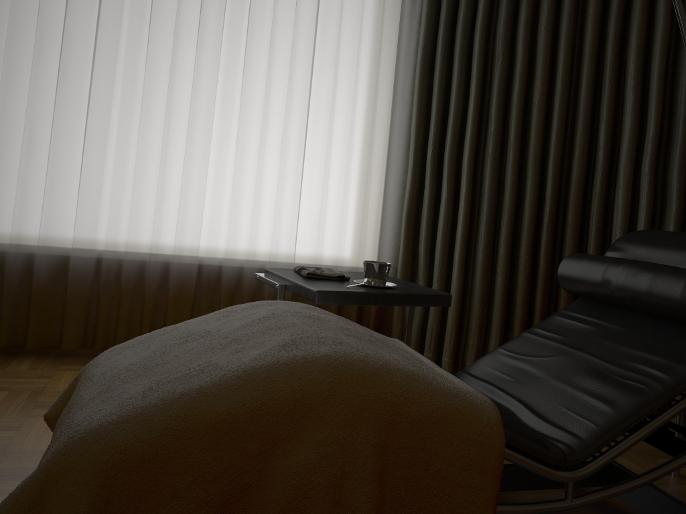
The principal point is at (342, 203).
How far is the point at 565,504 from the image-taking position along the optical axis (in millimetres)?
1198

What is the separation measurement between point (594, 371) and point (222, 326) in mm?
910

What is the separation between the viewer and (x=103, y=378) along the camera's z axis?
47.9 inches

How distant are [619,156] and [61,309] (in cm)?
254

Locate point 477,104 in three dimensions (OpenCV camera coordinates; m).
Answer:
(0.63, -0.47, 2.78)

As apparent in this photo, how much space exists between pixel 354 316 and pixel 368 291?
1136mm

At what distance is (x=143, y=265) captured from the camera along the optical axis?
2.71 metres

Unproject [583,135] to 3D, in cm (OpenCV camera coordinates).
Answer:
(106, -30, 261)

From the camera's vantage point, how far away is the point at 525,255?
2.67 meters

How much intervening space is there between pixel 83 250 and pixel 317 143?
46.6 inches

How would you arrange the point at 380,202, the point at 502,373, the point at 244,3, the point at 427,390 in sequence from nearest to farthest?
the point at 427,390
the point at 502,373
the point at 244,3
the point at 380,202

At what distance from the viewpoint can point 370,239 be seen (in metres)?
3.03

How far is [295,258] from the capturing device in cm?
292

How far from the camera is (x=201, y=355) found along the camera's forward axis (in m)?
1.17

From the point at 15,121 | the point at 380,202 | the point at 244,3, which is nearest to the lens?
the point at 15,121

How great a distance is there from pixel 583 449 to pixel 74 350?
2.30m

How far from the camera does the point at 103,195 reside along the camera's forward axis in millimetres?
2668

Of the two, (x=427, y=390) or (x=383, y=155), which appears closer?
(x=427, y=390)

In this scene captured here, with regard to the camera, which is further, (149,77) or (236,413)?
(149,77)

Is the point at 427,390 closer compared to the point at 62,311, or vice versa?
the point at 427,390

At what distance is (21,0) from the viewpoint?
254 centimetres

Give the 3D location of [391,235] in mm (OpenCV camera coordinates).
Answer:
(250, 162, 3040)

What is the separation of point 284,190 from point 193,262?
54 centimetres
